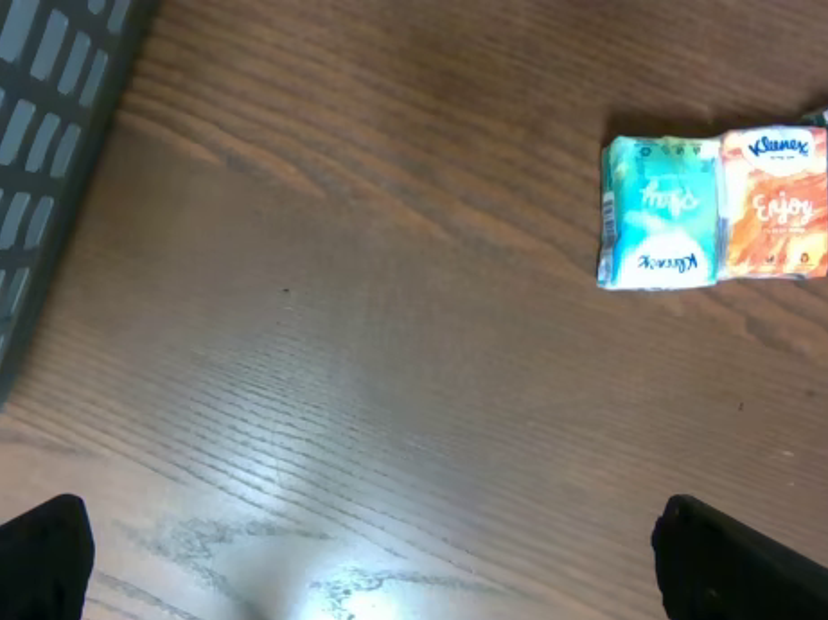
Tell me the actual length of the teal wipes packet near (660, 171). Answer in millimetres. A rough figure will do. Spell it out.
seventy-three millimetres

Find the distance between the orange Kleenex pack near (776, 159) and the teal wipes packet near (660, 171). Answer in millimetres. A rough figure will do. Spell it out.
fifty-seven millimetres

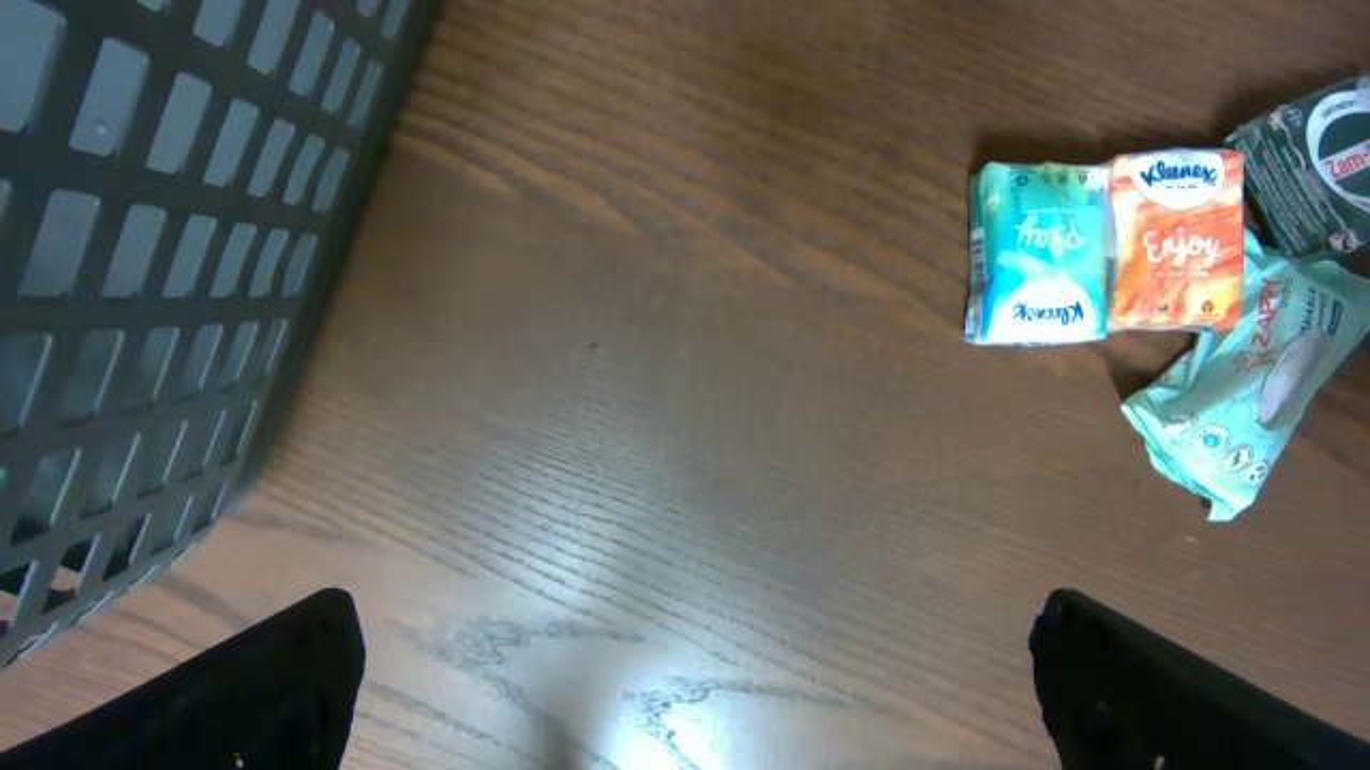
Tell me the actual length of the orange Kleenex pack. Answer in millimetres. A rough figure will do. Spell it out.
seventy-three millimetres

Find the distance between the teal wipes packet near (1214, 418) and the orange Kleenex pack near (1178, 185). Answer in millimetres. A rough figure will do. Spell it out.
ninety-seven millimetres

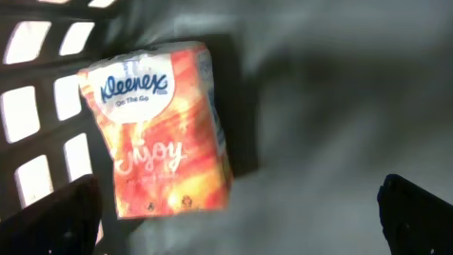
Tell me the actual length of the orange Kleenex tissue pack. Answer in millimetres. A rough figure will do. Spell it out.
seventy-four millimetres

